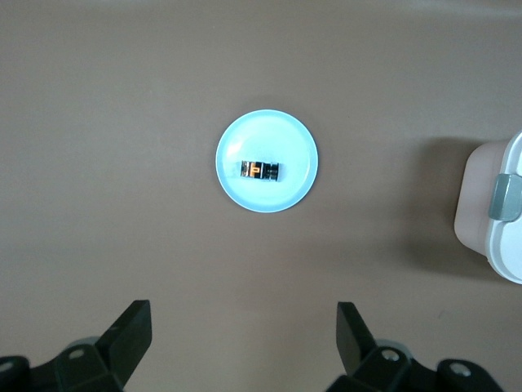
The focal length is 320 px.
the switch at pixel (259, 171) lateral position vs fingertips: Right: 3 millimeters.
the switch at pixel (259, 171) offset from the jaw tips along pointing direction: 405 millimeters.
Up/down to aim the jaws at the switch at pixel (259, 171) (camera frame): Up.
